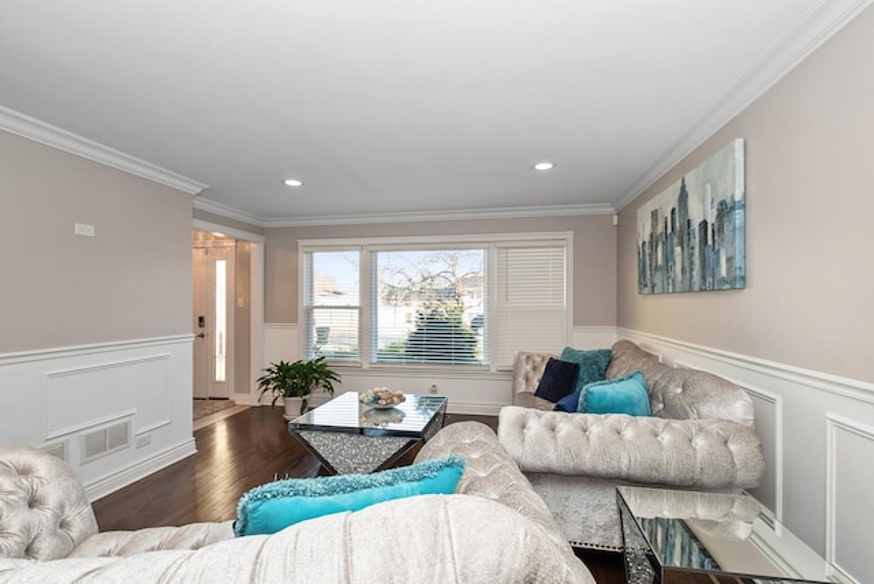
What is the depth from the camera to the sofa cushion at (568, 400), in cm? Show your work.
Edges: (554, 405), (578, 405)
Actual size across the line of sight ≈ 15.3 cm
Apparent size = 578 - 554 = 24 px
Focal length ≈ 410 px
Distance from the camera = focal length × actual size / apparent size = 410 × 15.3 / 24 = 261.4 cm
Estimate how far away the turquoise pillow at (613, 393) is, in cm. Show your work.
Edges: (578, 398), (649, 398)
Actual size across the line of sight ≈ 35.8 cm
Apparent size = 649 - 578 = 71 px
Distance from the camera = focal length × actual size / apparent size = 410 × 35.8 / 71 = 206.7 cm
